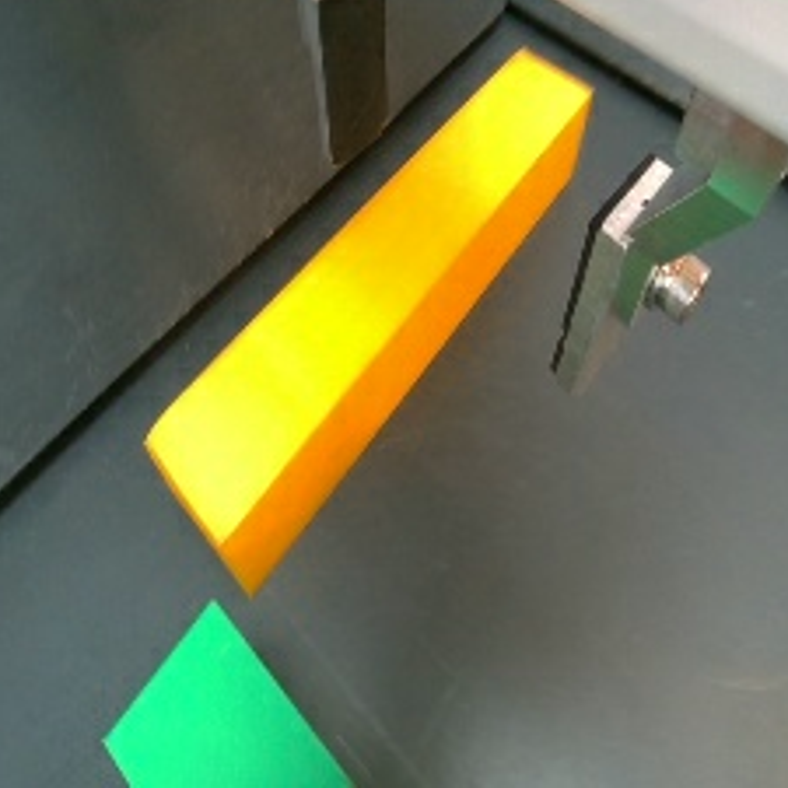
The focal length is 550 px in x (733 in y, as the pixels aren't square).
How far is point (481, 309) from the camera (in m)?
0.23
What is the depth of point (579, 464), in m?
0.20
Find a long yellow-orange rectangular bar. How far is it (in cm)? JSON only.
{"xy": [253, 446], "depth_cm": 15.8}
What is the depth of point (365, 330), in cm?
17.7
